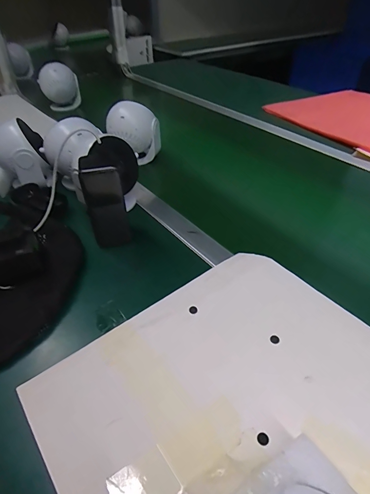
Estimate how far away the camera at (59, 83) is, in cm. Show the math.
Edge pixels: (58, 62), (58, 111)
Real size across the view ≈ 15.0 cm
Apparent size = 111 - 62 = 49 px
Focal length ≈ 330 px
Distance from the camera = focal length × real size / apparent size = 330 × 15.0 / 49 = 101.0 cm
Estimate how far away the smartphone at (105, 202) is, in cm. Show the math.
Edge pixels: (96, 168), (113, 247)
Real size across the view ≈ 11.4 cm
Apparent size = √((113 - 96)² + (247 - 168)²) = 81 px
Distance from the camera = focal length × real size / apparent size = 330 × 11.4 / 81 = 46.4 cm
